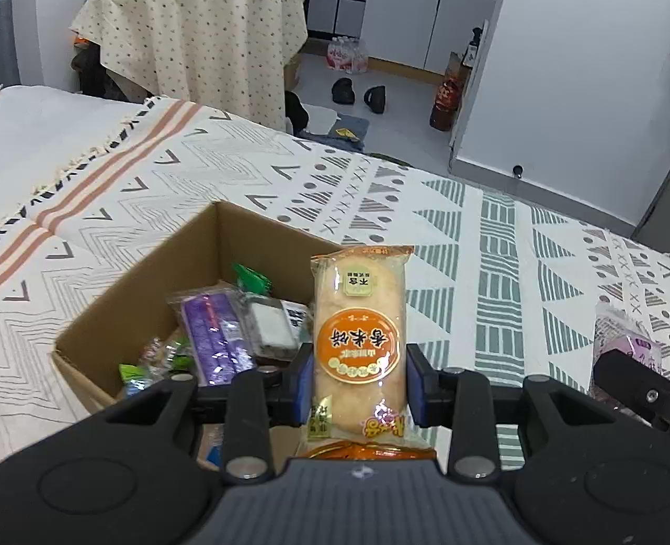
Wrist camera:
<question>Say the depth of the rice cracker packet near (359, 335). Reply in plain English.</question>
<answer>The rice cracker packet near (359, 335) has a depth from the camera of 14.0 cm.</answer>
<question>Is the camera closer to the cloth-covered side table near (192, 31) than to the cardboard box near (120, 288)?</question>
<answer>no</answer>
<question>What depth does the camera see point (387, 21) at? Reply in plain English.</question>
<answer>The camera sees point (387, 21) at a depth of 221.0 cm.</answer>
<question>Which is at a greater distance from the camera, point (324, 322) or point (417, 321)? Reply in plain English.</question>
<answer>Of point (324, 322) and point (417, 321), the camera is farther from point (417, 321).</answer>
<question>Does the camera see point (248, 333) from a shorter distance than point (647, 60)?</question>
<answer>yes</answer>
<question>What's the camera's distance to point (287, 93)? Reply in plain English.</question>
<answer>The photo places point (287, 93) at a depth of 157.9 cm.</answer>
